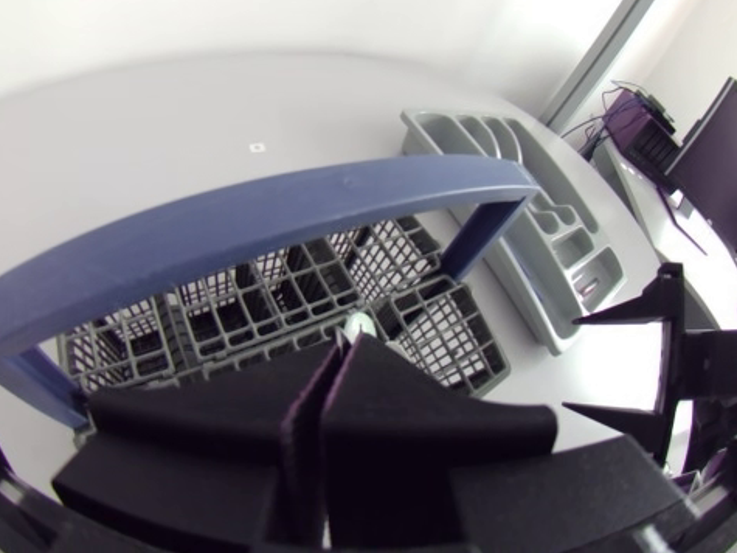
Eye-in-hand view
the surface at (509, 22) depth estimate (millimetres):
691
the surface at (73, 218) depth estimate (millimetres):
255
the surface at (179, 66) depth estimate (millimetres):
425
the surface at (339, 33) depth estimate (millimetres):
562
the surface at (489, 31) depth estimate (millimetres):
702
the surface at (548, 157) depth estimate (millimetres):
535
